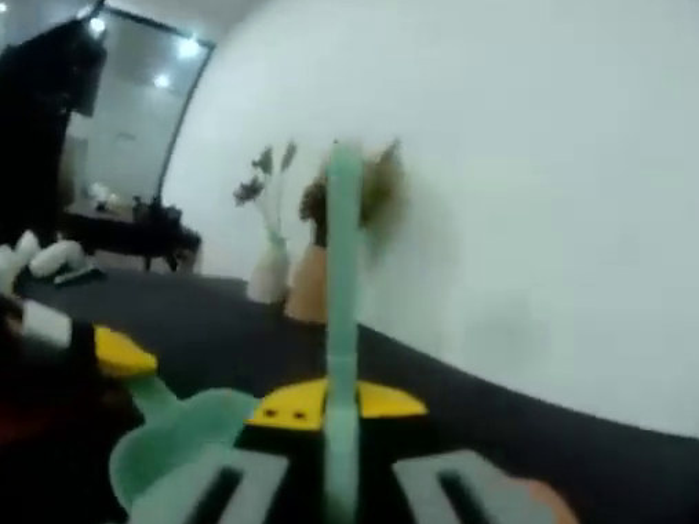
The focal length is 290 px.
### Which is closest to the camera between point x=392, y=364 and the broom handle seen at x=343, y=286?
The broom handle seen at x=343, y=286 is closest.

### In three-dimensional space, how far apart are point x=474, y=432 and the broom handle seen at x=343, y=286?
My estimate is 11.6 in.

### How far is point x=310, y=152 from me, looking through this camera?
Close to 29.7 in.

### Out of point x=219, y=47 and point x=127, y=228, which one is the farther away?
Point x=219, y=47, it's more distant.

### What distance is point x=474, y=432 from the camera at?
I'd say 10.2 in.

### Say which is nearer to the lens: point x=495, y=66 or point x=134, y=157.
Point x=495, y=66 is closest.

